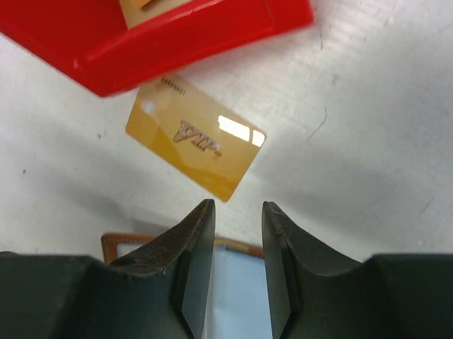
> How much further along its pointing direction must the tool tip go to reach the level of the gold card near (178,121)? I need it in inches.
About 2.4 inches.
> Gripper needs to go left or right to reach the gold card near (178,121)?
Left.
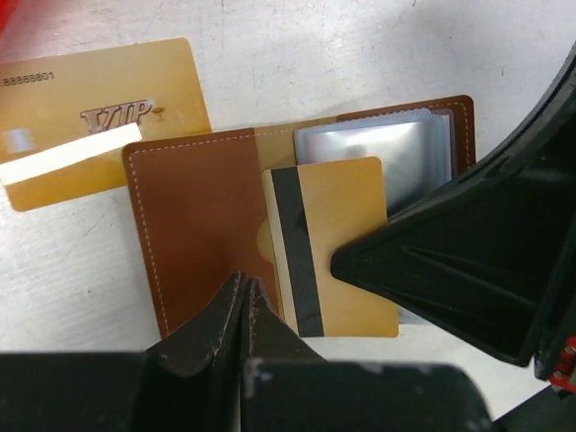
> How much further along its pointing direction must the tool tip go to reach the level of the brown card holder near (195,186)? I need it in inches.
About 1.8 inches.
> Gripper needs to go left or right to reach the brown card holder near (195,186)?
Left.
